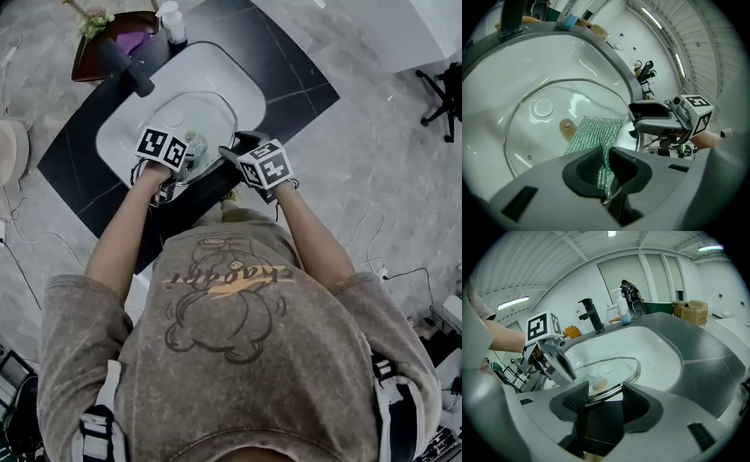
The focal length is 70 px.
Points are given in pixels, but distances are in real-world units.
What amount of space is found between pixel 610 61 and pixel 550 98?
0.239 metres

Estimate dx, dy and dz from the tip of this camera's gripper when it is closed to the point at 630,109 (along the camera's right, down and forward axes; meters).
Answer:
(0.058, -0.066, 0.061)

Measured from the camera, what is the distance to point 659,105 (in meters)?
0.143

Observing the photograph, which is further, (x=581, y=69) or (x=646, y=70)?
(x=646, y=70)

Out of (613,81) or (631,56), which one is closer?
(613,81)

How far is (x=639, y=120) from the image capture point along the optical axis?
11.1cm

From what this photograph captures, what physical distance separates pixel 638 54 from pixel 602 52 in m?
4.690

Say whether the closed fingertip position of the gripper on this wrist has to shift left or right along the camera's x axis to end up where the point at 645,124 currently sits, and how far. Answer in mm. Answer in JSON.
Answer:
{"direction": "right", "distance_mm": 61}

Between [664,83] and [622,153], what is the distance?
5.591 m

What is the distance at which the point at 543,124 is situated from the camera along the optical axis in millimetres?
147

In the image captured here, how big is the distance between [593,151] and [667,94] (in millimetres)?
6020

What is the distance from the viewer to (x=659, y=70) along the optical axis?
312.2cm

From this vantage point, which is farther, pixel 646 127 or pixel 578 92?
pixel 578 92

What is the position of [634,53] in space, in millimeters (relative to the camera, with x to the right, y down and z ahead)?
(1717, -3532, 3011)

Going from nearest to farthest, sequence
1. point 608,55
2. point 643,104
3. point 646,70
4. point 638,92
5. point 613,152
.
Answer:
point 613,152, point 643,104, point 608,55, point 638,92, point 646,70

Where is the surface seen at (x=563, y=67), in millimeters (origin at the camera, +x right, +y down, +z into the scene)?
(-142, -159, 185)

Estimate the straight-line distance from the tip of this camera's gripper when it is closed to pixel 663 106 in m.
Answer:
0.158

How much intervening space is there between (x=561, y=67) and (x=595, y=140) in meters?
0.250

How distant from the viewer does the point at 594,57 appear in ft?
0.678

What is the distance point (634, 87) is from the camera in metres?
0.293

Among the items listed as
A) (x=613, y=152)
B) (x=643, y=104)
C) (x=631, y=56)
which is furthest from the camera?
(x=631, y=56)

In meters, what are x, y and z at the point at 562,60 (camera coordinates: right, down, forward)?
(-0.140, -0.175, 0.165)

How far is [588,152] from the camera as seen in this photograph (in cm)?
8.0

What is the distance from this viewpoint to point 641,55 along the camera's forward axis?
115.84 inches

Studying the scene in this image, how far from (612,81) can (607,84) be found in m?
0.025

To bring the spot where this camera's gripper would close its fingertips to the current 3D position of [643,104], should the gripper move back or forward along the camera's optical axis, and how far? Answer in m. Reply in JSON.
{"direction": "forward", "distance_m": 0.047}

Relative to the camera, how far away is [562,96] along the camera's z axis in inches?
7.94
